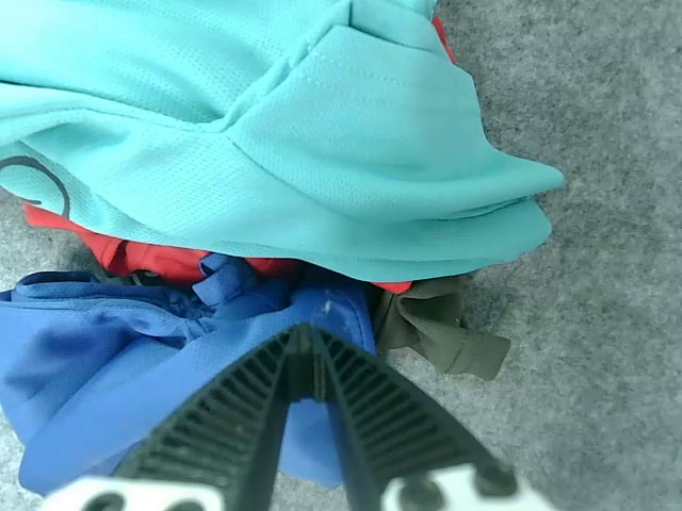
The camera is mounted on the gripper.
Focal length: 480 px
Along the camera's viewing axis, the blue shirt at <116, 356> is 0.212 m out.
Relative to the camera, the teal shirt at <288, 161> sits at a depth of 0.135 m.
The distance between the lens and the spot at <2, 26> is 0.135 m.
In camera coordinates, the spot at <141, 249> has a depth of 0.207 m.
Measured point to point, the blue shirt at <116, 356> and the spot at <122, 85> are 0.127 m apart.
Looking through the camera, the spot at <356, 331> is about 0.189 m away.
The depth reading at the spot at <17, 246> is 0.247 m.
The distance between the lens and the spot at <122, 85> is 0.133 m.
